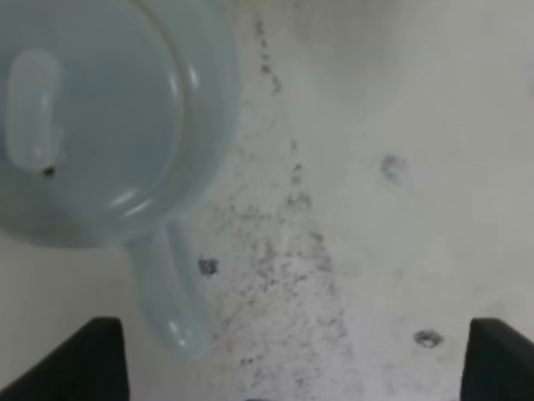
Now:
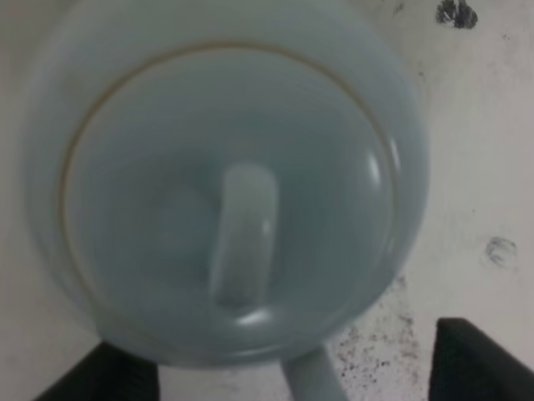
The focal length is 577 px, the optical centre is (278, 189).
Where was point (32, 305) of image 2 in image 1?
out of view
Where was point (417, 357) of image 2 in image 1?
[331, 271]
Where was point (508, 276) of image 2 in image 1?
[406, 191]
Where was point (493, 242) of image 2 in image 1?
[388, 161]
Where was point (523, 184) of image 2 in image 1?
[408, 104]
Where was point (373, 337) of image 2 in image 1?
[288, 254]
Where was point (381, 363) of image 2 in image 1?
[298, 277]
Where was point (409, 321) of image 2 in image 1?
[320, 237]
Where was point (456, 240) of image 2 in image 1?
[353, 159]
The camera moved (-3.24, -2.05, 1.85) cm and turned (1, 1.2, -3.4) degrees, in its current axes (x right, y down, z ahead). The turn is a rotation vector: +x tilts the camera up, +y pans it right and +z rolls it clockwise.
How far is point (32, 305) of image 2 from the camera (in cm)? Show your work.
Match in image 1: out of view, so can't triangulate
Depth by eye ~ 16.4 cm
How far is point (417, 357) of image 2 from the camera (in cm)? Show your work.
Match in image 1: (331, 271)
Lens distortion: small
With the camera's turn undone = (331, 271) rotated by (-1, -1.2, 3.4) degrees = (314, 284)
Parallax in x = 314 - 417 = -103 px
Pixels from centre = 314 - 278 = 36 px
Depth = (focal length * move right - pixels from centre * move ahead) / parallax = (577 * (-3.24) - 36 * 1.85) / (-103) = (-1869.48 - 66.6) / (-103) = -1936.08 / (-103) = 18.8 cm
